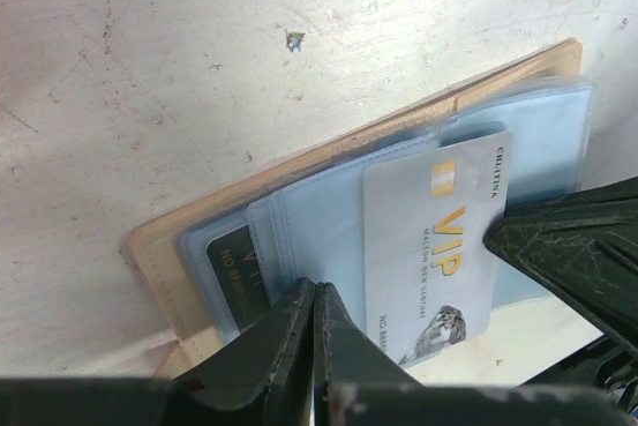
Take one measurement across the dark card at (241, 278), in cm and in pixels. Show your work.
True span ≈ 1.2 cm
Endpoints: (220, 287), (260, 271)
Span in the image = √((260 - 220)² + (287 - 271)²) = 43 px
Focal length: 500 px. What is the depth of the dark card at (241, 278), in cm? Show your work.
Depth = focal length · true span / span in the image = 500 · 1.2 / 43 = 14.0 cm
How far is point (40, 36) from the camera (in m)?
0.10
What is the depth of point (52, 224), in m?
0.11
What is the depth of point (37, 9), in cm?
9.3
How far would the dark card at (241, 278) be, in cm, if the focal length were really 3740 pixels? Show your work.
Depth = focal length · true span / span in the image = 3740 · 1.2 / 43 = 104.4 cm
